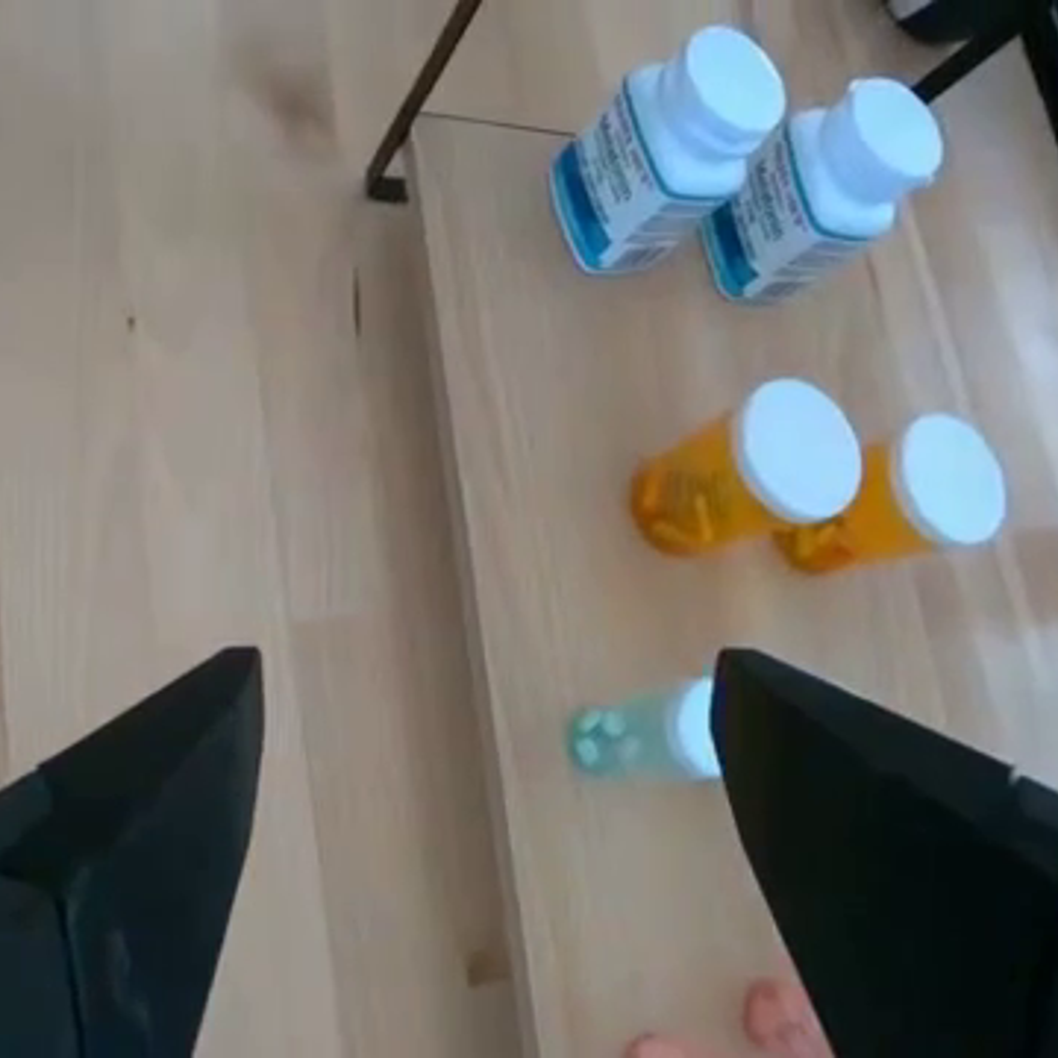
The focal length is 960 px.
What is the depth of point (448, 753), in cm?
34.3
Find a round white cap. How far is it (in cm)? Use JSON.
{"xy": [883, 145], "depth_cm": 31.7}
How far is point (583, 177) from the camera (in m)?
0.35
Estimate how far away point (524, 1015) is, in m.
0.29
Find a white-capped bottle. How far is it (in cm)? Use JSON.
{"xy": [648, 171], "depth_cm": 31.8}
